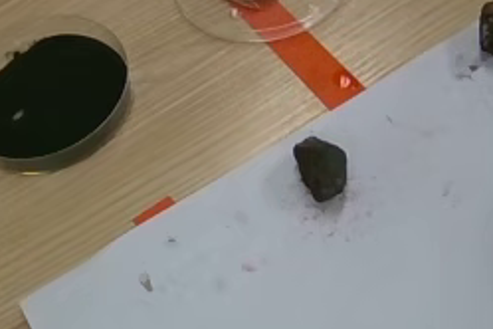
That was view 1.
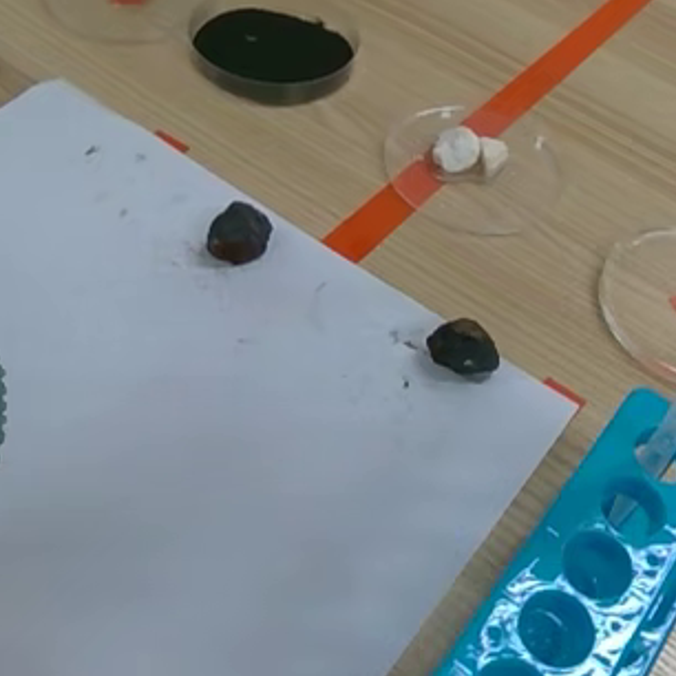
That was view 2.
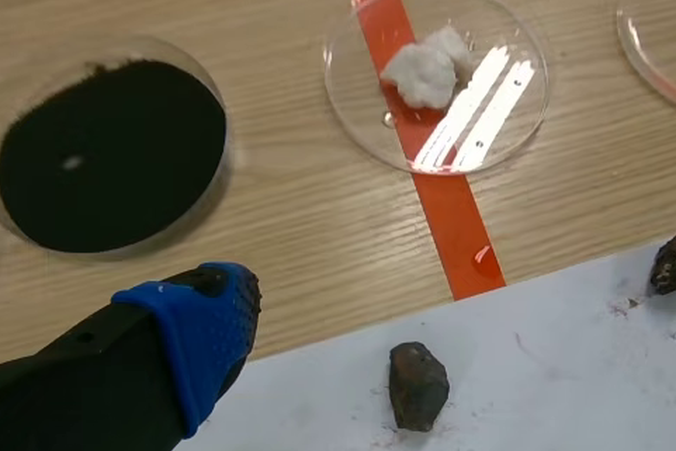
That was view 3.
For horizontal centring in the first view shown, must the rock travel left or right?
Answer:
left
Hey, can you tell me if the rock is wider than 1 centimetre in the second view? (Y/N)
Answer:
Y
